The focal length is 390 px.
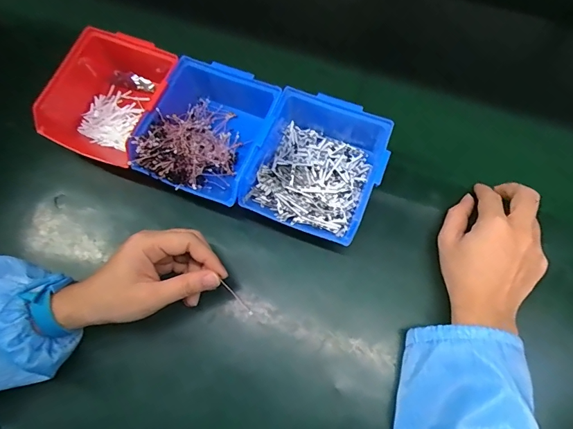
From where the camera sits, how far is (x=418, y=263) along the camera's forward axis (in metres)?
0.410

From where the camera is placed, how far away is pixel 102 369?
15.55 inches

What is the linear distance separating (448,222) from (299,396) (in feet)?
0.755

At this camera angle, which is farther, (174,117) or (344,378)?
(174,117)

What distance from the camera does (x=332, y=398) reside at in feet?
1.230

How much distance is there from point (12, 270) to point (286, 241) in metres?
0.281

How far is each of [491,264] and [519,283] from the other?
30 millimetres

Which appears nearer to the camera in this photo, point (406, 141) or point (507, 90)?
point (406, 141)

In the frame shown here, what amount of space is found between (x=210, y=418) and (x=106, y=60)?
1.382ft

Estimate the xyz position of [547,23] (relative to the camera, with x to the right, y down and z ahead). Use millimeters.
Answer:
(565, -414, 843)

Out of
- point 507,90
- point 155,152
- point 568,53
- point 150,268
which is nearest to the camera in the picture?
point 150,268

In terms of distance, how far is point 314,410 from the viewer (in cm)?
37.4

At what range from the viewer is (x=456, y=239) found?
0.382 metres

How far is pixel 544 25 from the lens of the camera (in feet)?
2.781

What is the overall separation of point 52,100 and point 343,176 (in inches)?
13.77

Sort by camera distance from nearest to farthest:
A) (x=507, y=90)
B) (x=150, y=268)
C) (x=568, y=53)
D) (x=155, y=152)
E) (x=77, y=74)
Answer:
1. (x=150, y=268)
2. (x=155, y=152)
3. (x=77, y=74)
4. (x=568, y=53)
5. (x=507, y=90)

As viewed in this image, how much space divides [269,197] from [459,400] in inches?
9.95

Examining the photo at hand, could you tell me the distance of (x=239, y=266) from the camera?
1.424ft

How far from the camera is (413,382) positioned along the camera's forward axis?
35.1 centimetres

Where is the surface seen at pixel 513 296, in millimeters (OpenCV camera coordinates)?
(207, 75, 354)

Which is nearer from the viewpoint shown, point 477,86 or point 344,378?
point 344,378

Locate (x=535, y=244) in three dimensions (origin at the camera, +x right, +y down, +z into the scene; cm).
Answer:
(22.8, 2.8, 35.7)

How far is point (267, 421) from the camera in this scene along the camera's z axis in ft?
1.233
